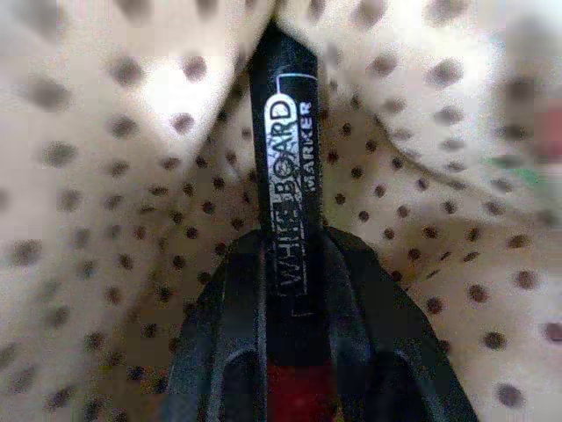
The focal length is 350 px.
what is distance of the point at (494, 285) to the camera
Report lengths in inches. A rough figure will do. -> 3 in
Report the depth value at the black marker at pixel (286, 132). Report lengths in inches. A rough figure will do. -> 3 in
what is distance of the point at (449, 122) to the camera
Report lengths in inches. A rough figure will do. -> 3 in
what is distance of the point at (225, 197) to the camera
Report lengths in inches. A rough figure will do. -> 4 in
